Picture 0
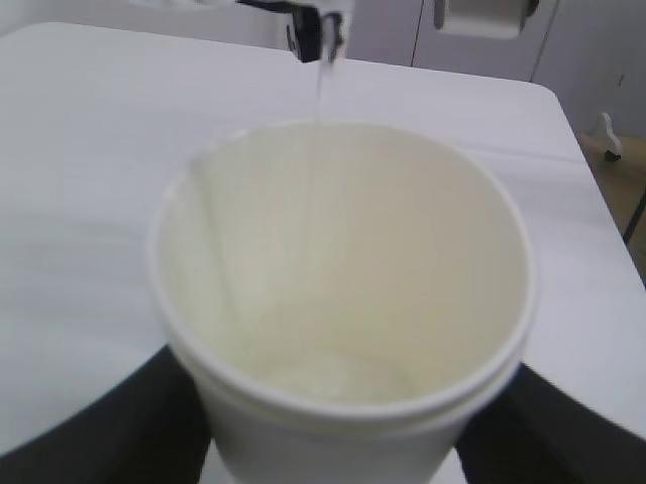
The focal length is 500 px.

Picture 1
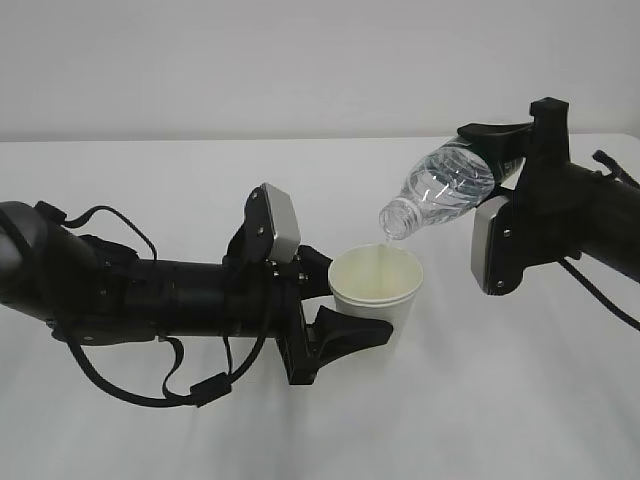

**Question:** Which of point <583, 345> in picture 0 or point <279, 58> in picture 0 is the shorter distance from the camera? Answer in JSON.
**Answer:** {"result": "point <583, 345> in picture 0"}

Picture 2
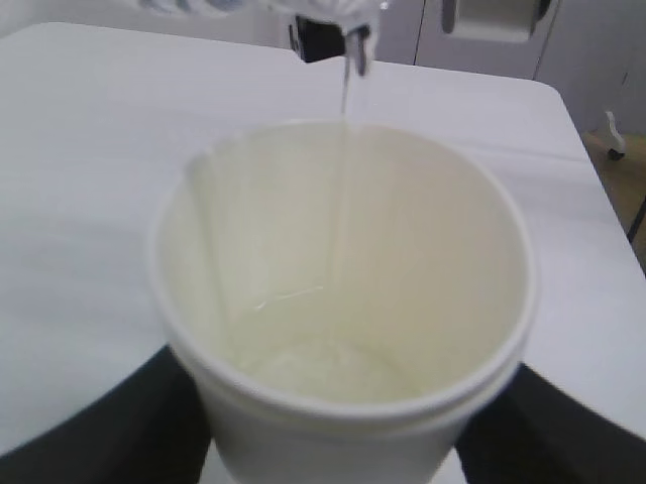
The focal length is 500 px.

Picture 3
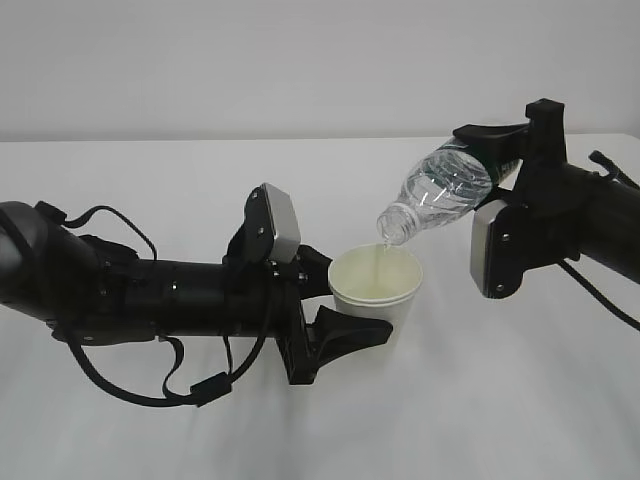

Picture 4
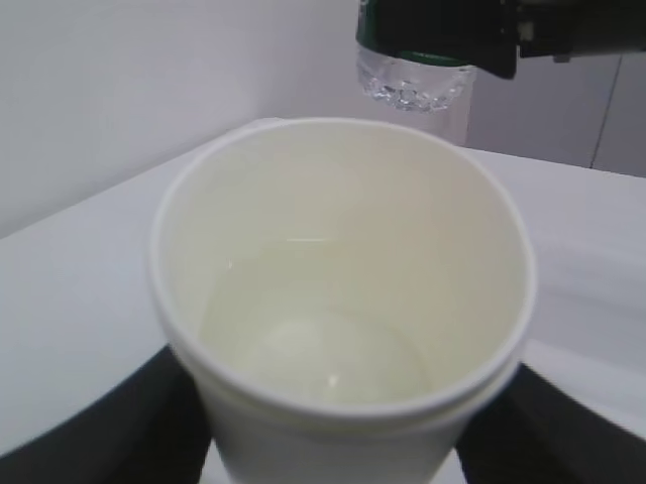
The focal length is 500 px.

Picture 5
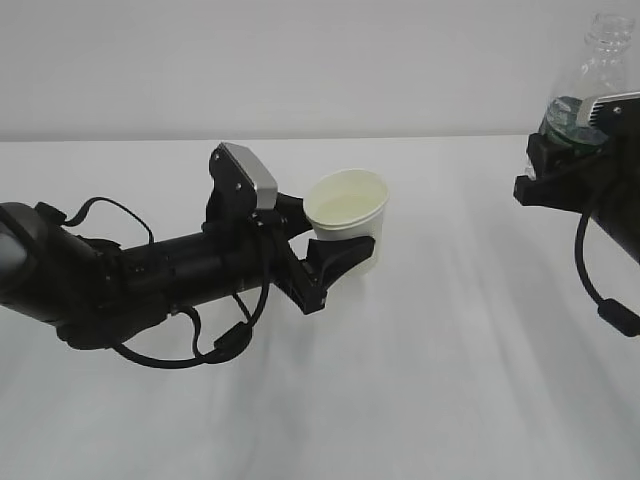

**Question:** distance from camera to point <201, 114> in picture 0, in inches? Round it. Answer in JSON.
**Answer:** {"result_in": 16}

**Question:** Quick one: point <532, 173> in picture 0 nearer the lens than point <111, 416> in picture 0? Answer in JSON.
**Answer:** {"result": false}

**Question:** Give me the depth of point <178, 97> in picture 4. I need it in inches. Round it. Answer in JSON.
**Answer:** {"result_in": 20}

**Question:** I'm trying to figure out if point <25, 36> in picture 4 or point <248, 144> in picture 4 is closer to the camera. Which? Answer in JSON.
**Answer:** {"result": "point <248, 144> in picture 4"}

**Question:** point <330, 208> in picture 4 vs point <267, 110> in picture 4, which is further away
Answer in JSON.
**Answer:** {"result": "point <267, 110> in picture 4"}

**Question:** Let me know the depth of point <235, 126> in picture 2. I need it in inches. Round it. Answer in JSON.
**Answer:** {"result_in": 16}

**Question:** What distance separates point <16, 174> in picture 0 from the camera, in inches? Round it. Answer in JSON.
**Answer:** {"result_in": 13}

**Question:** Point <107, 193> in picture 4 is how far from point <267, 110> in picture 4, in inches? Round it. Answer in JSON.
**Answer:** {"result_in": 10}

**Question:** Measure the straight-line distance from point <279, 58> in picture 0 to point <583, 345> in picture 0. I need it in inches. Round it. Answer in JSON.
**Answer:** {"result_in": 16}

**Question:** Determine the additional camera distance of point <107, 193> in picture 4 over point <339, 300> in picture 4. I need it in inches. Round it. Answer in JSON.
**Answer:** {"result_in": 12}

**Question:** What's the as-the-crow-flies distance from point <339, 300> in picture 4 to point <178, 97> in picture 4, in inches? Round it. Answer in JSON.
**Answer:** {"result_in": 17}

